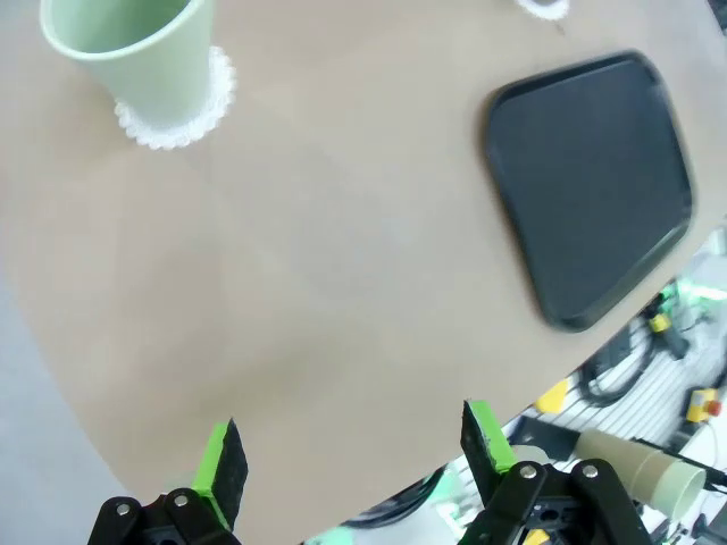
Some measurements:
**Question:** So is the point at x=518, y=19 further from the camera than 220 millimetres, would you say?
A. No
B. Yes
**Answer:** B

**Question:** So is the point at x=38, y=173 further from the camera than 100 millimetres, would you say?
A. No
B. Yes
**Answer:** B

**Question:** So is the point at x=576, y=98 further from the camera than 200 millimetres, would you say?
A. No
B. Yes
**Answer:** B

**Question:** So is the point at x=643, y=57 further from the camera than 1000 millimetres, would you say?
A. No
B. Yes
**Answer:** A

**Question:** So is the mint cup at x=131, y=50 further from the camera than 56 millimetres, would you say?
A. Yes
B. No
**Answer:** A

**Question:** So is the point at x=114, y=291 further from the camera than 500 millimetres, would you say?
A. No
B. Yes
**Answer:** A

